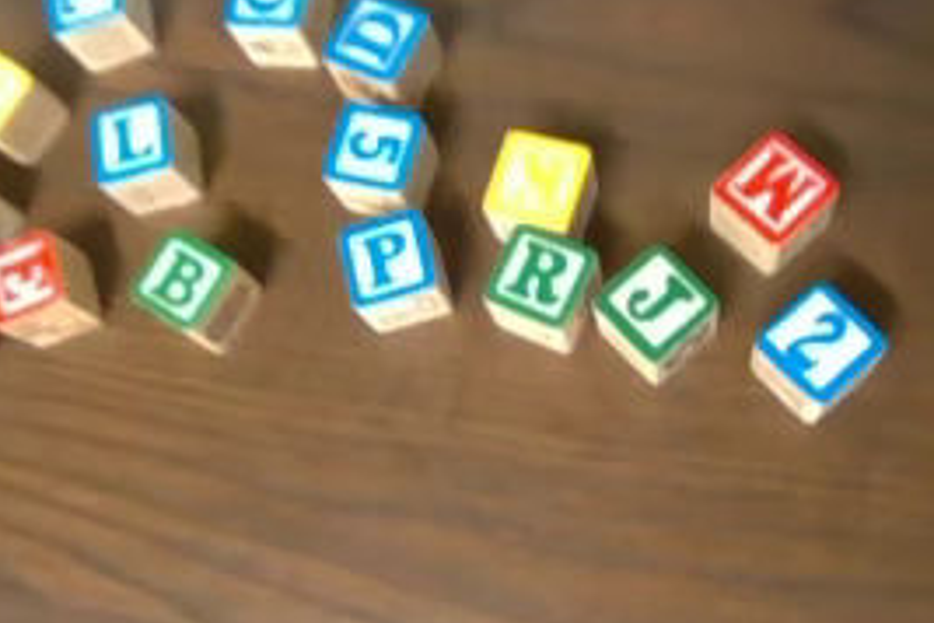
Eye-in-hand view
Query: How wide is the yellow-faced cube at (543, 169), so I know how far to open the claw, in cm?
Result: Approximately 4 cm.
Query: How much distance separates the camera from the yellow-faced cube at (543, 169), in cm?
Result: Maybe 38 cm.
